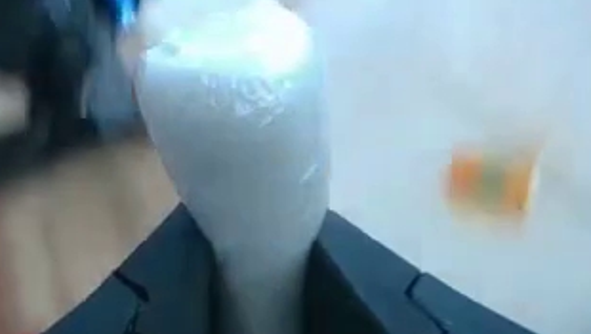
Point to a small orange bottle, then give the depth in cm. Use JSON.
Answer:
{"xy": [490, 180], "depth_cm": 52.4}

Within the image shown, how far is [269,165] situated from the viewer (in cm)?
7.9

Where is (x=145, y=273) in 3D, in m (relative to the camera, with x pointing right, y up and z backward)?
(-0.018, -0.013, -0.073)

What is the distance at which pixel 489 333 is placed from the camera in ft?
0.214

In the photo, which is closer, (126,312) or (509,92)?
(126,312)

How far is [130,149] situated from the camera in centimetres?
59.7

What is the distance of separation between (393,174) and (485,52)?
13.4cm

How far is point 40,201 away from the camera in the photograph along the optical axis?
559mm

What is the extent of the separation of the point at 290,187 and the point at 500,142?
504mm

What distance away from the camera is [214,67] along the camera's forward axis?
0.074m

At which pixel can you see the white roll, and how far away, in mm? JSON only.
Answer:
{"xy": [233, 146], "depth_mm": 76}

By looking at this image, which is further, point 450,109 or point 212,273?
point 450,109

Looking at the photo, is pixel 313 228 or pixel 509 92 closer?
pixel 313 228

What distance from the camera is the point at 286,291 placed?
0.090 metres

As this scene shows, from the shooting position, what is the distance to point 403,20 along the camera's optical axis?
561 millimetres

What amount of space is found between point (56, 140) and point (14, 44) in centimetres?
11.7

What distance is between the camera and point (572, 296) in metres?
0.447

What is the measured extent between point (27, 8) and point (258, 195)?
0.499 metres

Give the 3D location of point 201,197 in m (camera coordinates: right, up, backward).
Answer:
(-0.013, -0.004, -0.081)
